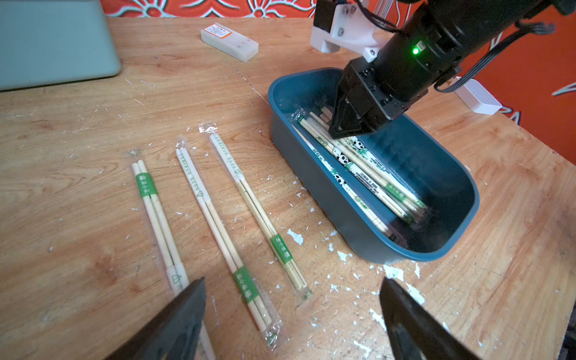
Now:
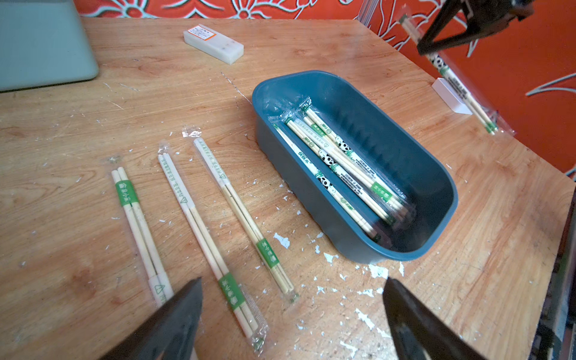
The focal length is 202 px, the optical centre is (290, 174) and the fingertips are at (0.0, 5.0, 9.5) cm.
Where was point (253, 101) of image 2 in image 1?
[268, 98]
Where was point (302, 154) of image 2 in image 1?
[316, 151]
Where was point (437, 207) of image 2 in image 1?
[456, 208]
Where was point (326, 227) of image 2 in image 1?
[340, 225]
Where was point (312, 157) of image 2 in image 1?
[326, 155]
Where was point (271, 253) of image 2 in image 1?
[285, 248]
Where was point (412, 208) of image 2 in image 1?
[428, 210]
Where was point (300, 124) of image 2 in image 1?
[313, 122]
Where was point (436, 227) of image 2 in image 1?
[456, 229]
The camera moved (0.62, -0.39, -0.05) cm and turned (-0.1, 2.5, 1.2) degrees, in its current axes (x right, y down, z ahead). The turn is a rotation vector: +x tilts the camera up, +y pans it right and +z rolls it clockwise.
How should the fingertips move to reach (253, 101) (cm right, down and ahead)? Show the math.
Match in image 1: (268, 98)
Lens distortion: small
Without the rotation = (268, 98) rotated by (0.1, -2.5, -1.2) degrees = (257, 98)
Shift in x = 257 - 253 = 4 px, too small to triangulate
Depth by eye: about 22.8 cm
Right of the camera: about -4.2 cm
Down from the camera: about -7.7 cm
Offset = (right, down, depth) - fingertips = (-4.2, -7.7, 22.8) - (0.0, 5.0, 9.5) = (-4.2, -12.7, 13.3) cm
Between the fingers? no
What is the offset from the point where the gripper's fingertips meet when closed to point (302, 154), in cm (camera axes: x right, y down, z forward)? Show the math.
Match in image 1: (316, 151)
Lens distortion: small
Without the rotation = (316, 151) rotated by (0.1, -2.5, -1.2) degrees = (307, 150)
Shift in x = 307 - 302 = 5 px, too small to triangulate
Depth by eye: about 28.2 cm
Right of the camera = (x - centre x) * depth / focal length = (302 - 290) * 28.2 / 202 = 1.7 cm
Down from the camera = (y - centre y) * depth / focal length = (154 - 174) * 28.2 / 202 = -2.8 cm
Offset = (right, down, depth) - fingertips = (1.7, -2.8, 28.2) - (0.0, 5.0, 9.5) = (1.7, -7.8, 18.7) cm
Between the fingers? no
